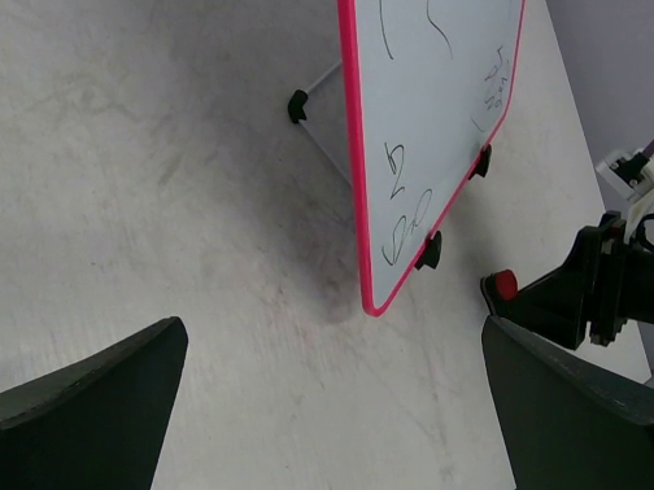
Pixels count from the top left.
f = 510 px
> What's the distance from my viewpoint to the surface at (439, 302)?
About 43.1 centimeters
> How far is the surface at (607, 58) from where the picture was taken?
About 80.9 centimeters
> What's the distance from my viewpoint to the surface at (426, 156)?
About 34.9 centimeters
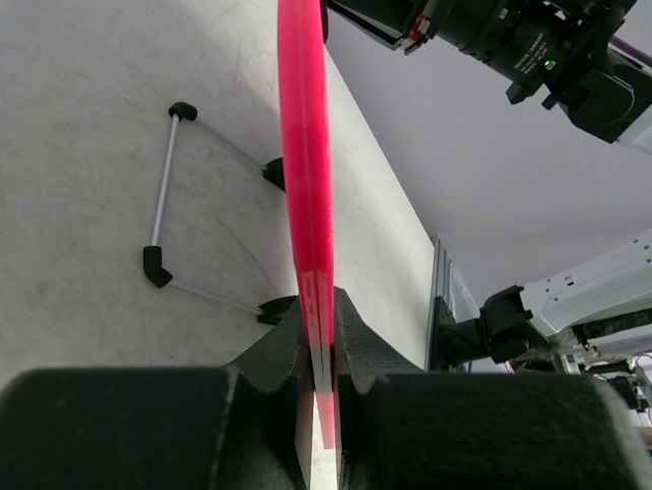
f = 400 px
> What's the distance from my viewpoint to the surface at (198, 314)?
About 26.3 centimeters
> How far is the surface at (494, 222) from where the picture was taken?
About 83.1 centimeters
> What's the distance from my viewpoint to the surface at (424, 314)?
About 64.4 centimeters
